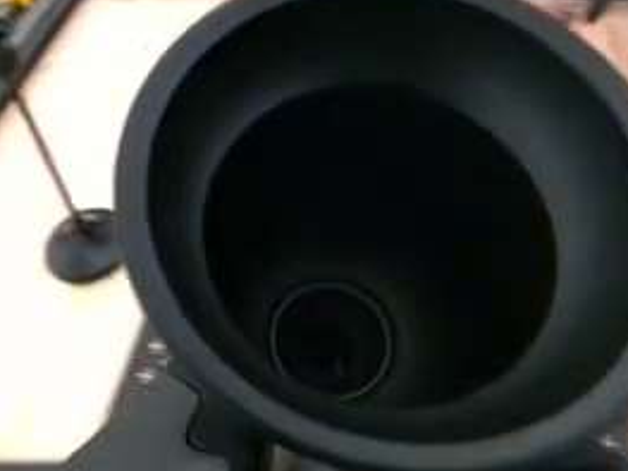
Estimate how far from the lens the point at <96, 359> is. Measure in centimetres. 52.1 cm
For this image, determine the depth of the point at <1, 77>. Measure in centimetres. 44.0 cm
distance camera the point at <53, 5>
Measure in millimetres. 786 mm
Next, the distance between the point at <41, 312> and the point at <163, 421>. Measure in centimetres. 51.9 cm
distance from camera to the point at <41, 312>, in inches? 21.6 in
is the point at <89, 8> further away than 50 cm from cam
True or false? True
